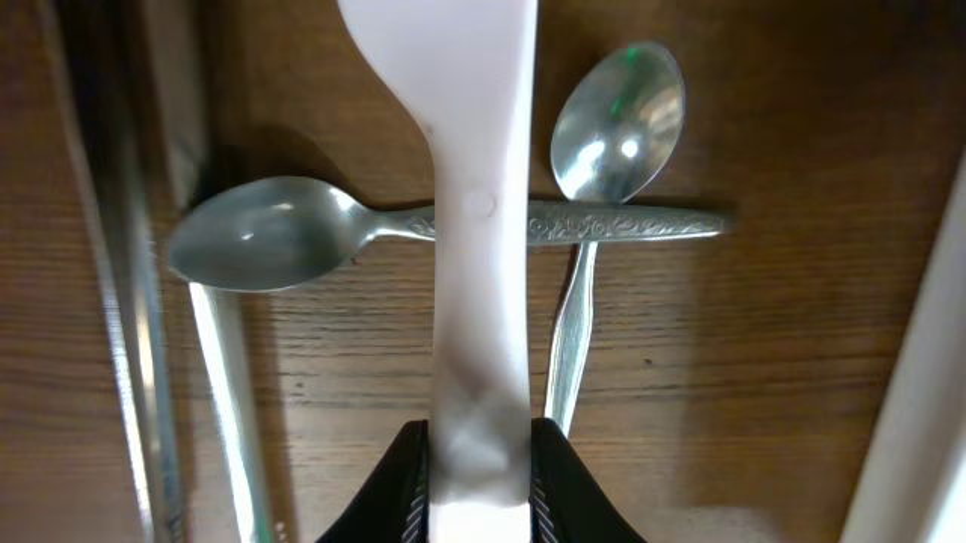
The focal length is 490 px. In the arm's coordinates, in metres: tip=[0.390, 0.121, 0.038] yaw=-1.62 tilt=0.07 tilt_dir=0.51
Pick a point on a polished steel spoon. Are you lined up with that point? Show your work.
Polished steel spoon: pixel (276, 231)
Spot straight below the gripper: (480, 445)
Offset right in the image: about -0.051 m
Offset up in the image: about 0.032 m
Image right, in the arm's axes = (cos(yaw), sin(yaw)) = (cos(-1.62), sin(-1.62)) = (-0.049, -0.999)
Image up, in the arm's axes = (-sin(yaw), cos(yaw)) = (0.999, -0.049)
Move = offset right * image right + offset up * image up = -0.051 * (-0.049, -0.999) + 0.032 * (0.999, -0.049) = (0.034, 0.049) m
Target = tip + move = (0.390, 0.121) + (0.034, 0.049) = (0.424, 0.170) m
Distance to move = sqrt(0.034^2 + 0.049^2) = 0.060 m
Lined up (within 0.02 m)? 0.060 >= 0.02, so no
